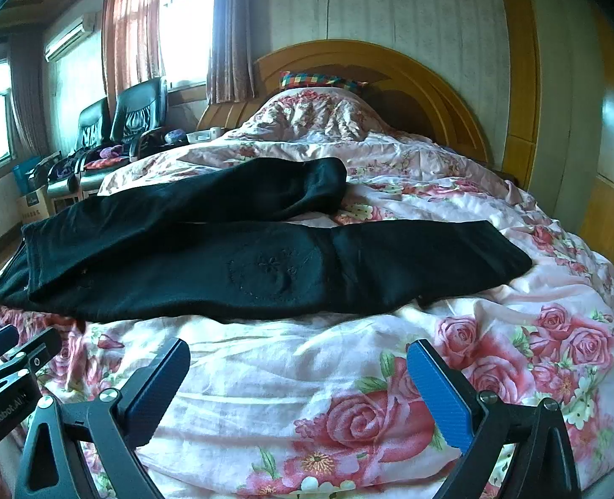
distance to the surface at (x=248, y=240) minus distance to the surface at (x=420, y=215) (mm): -56
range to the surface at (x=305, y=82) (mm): 1378
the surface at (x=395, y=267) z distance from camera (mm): 294
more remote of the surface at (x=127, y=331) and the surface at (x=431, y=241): surface at (x=431, y=241)
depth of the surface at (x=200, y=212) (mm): 382
